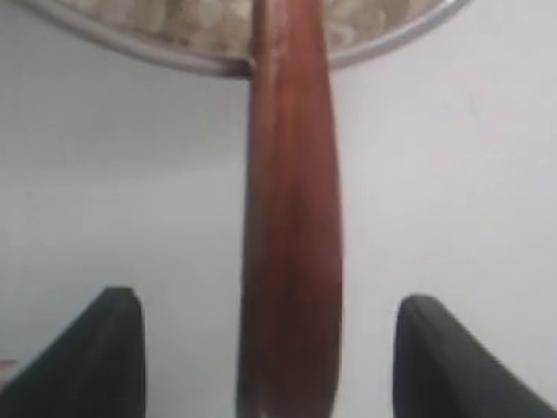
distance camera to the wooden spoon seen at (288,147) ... 4.3 inches
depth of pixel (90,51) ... 6.4 inches
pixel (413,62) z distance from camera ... 8.6 inches
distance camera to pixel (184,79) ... 7.0 inches
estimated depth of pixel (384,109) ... 8.5 inches
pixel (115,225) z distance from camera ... 6.9 inches
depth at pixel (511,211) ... 10.3 inches
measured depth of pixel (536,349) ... 11.3 inches
